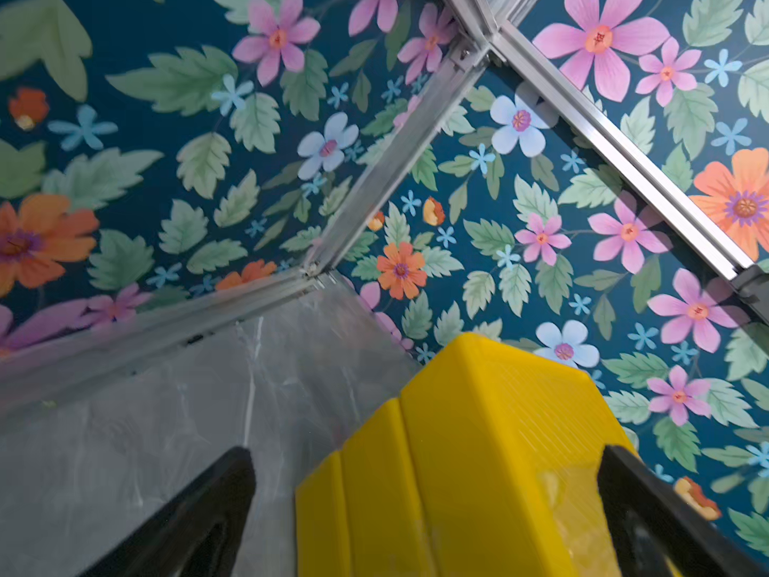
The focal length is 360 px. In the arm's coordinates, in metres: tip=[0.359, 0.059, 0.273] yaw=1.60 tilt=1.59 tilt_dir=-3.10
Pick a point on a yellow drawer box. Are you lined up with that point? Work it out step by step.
Yellow drawer box: at (491, 439)
Going straight down, the gripper lands: below the picture
Offset right in the picture ≈ 0.082 m
Offset up in the picture ≈ 0.080 m
Picture right, in the arm's axes = (cos(yaw), sin(yaw)) = (cos(1.60), sin(1.60)) = (-0.029, 1.000)
Picture up, in the arm's axes = (-sin(yaw), cos(yaw)) = (-1.000, -0.029)
Move = offset right · picture right + offset up · picture up = 0.082 · (-0.029, 1.000) + 0.080 · (-1.000, -0.029) = (-0.082, 0.080) m
Target = tip + move = (0.359, 0.059) + (-0.082, 0.080) = (0.277, 0.139) m
Distance to move = √((-0.082)² + 0.080²) = 0.115 m
Lined up (within 0.02 m)? 0.115 ≥ 0.02, so no
